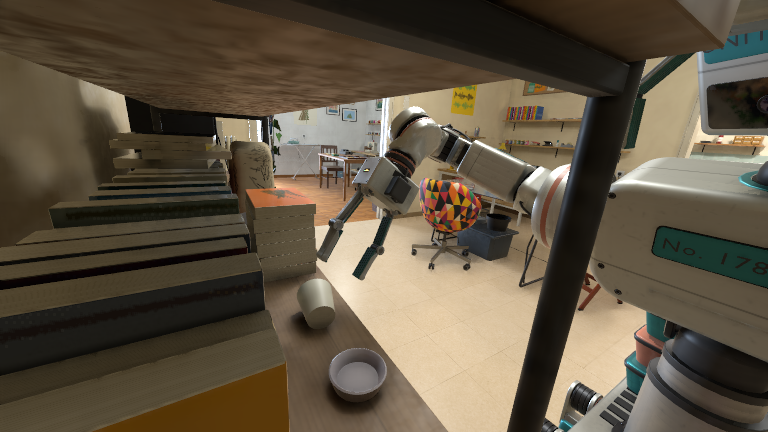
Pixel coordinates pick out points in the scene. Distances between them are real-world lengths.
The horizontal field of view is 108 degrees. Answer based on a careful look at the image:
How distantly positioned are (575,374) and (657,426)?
1220 millimetres

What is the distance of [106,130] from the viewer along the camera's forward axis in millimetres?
1125

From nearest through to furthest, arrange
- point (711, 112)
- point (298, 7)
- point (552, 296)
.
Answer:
point (298, 7) < point (552, 296) < point (711, 112)

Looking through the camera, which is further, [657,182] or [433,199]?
[433,199]

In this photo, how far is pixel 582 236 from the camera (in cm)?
17.1

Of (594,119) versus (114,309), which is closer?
(114,309)

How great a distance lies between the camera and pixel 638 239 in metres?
0.489

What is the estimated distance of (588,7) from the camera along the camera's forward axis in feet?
0.297

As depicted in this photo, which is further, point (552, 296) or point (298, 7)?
point (552, 296)

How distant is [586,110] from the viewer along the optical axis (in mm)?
163

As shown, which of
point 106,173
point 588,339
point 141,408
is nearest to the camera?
point 141,408

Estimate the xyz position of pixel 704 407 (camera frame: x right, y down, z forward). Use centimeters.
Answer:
(57.0, 34.1, 49.8)

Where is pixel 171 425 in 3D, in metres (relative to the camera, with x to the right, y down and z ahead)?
(-0.083, 0.082, 0.110)

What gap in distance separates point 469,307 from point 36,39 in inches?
89.45

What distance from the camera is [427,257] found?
9.708ft

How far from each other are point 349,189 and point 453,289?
434.5cm

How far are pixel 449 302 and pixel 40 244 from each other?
220.9 cm

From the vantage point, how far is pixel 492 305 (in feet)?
7.090

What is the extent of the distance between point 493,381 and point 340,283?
1316 mm

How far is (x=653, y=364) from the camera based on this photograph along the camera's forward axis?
59.6 cm

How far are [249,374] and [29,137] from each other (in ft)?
3.063

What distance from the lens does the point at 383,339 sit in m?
1.730

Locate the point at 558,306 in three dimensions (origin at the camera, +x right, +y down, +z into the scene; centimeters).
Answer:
(11.6, 6.0, 18.6)
